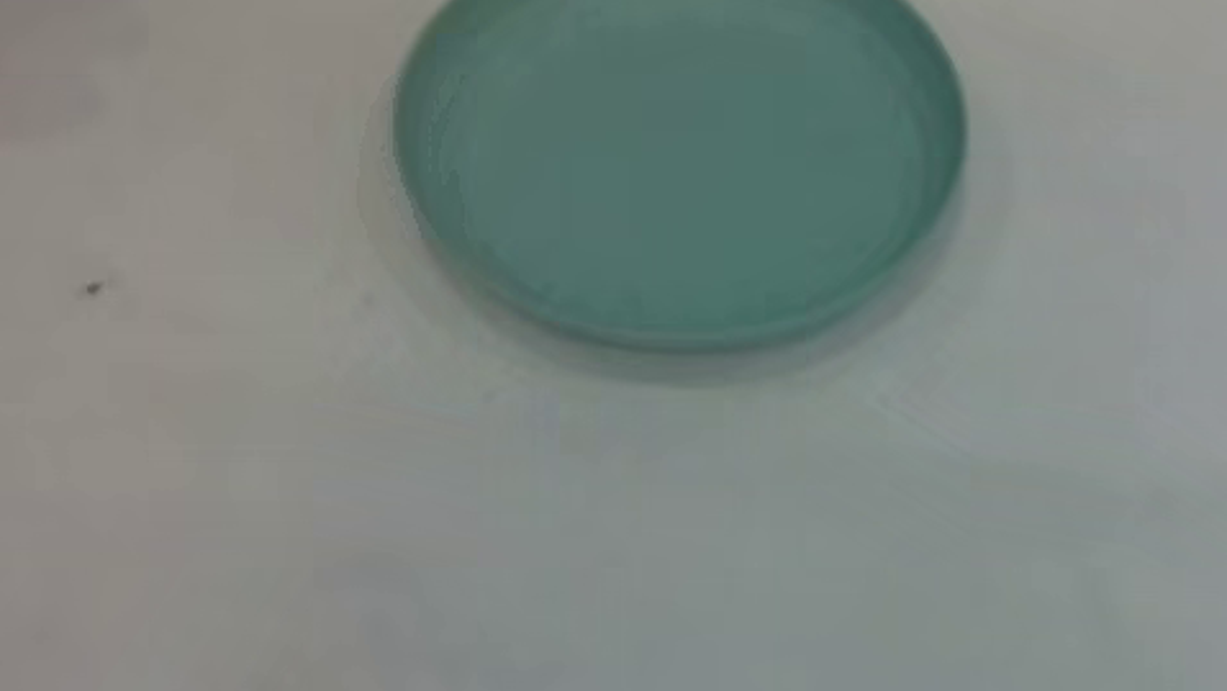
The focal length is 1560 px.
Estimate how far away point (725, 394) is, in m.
0.527
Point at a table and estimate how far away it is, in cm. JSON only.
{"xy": [755, 682], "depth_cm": 47.2}
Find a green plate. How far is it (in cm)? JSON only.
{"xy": [684, 132], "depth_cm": 58.2}
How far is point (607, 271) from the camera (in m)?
0.547
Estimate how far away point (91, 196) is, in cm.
55.9
